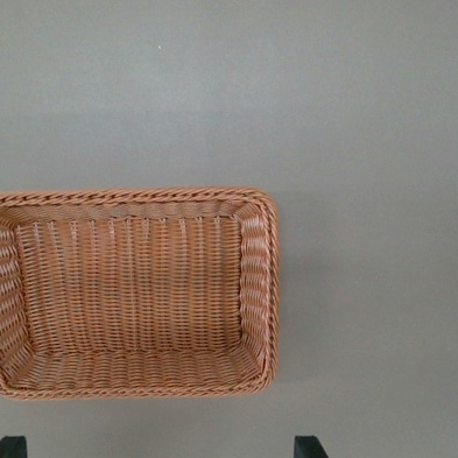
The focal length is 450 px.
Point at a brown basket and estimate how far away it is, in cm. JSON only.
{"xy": [112, 293], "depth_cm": 56.5}
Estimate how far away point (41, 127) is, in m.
0.523
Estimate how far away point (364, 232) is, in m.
0.555
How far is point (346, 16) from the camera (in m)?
0.499
